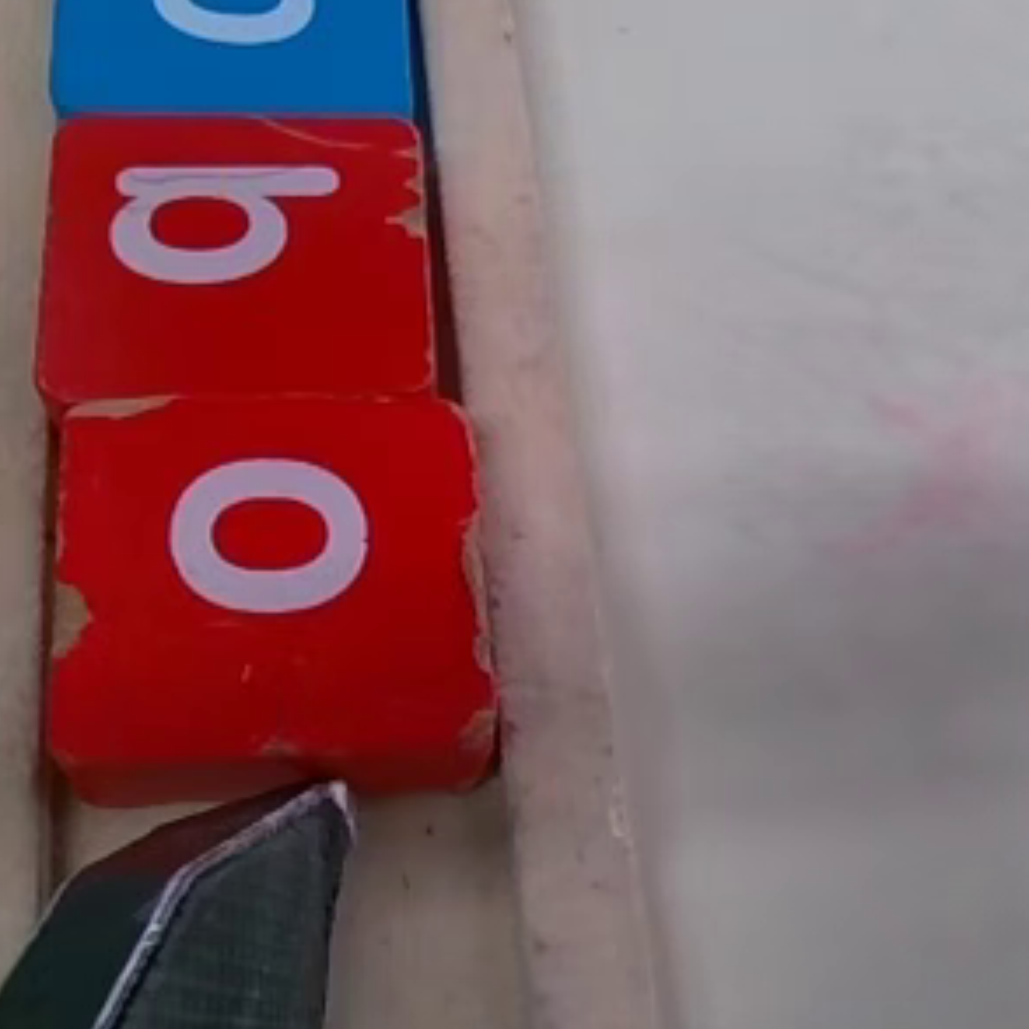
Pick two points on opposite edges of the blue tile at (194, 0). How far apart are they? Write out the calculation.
True size: about 3.1 cm
Edge pixels: (57, 0), (407, 0)
Apparent size = 407 - 57 = 350 px
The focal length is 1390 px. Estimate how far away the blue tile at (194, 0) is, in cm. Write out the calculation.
Distance from the camera = focal length * true size / apparent size = 1390 * 3.1 / 350 = 12.3 cm
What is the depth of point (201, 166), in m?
0.117
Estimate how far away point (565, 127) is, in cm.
13.6
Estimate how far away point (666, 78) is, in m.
0.141
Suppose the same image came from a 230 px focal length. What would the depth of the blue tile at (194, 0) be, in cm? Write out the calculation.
Distance from the camera = focal length * true size / apparent size = 230 * 3.1 / 350 = 2.0 cm
